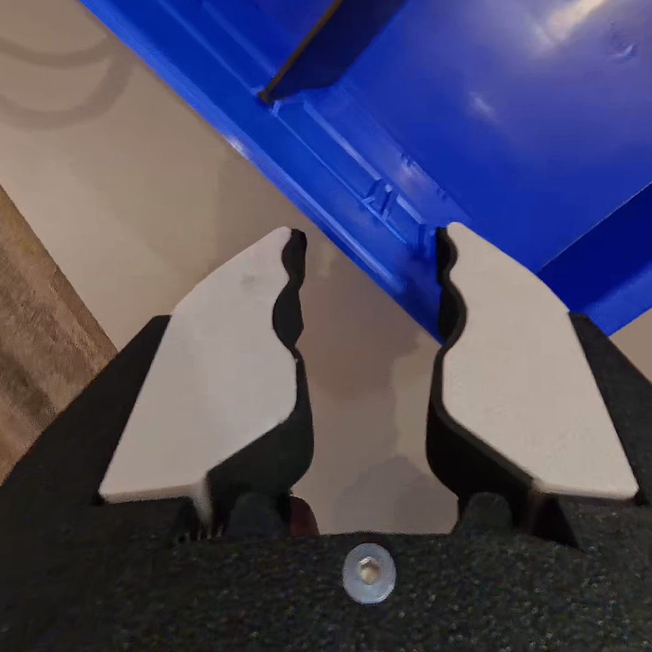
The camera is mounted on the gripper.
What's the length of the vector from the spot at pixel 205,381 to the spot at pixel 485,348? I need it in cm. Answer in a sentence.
The distance is about 5.0 centimeters.
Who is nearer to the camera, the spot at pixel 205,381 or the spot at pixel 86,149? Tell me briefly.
the spot at pixel 205,381
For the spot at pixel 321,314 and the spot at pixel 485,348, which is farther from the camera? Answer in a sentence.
The spot at pixel 321,314 is deeper.
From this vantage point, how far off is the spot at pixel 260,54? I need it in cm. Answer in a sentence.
It's about 15.1 centimeters away.
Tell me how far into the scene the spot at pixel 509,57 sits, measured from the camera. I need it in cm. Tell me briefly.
Roughly 16.7 centimeters.
